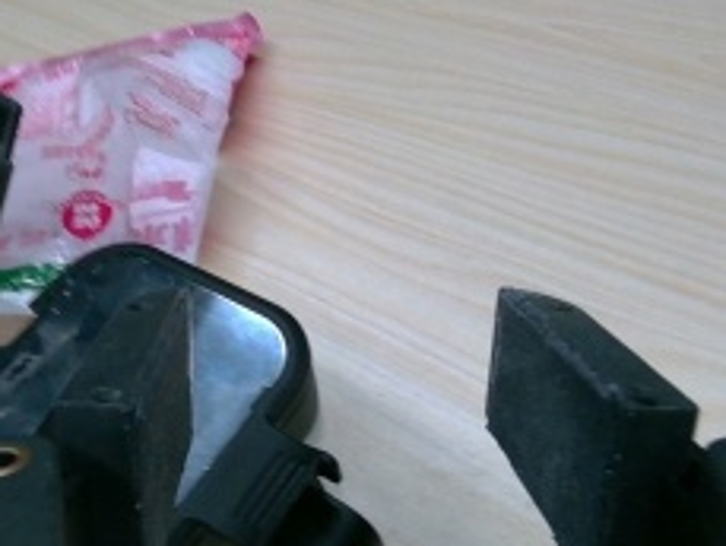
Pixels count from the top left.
- The point at (632,338) is how far from the lid at (239,350)?
- About 150 millimeters.
- Between the point at (591,512) and the point at (160,503), what's the distance?
- About 48 millimeters.
- Does the point at (448,246) appear deeper in the image than the lid at (239,350)?
- Yes.
- Need depth of the point at (632,338) from the camera.
- About 243 millimeters.
- Tell me if the point at (137,7) is beyond 280 millimeters from the camera.
- Yes.
- Which lies at the greater depth: the point at (334,14) or the point at (185,284)?
- The point at (334,14).
- depth of the point at (591,512)
- About 76 millimeters.
- Estimate how far the point at (137,7) lies from the point at (448,246) in the physical scene.
- About 286 millimeters.
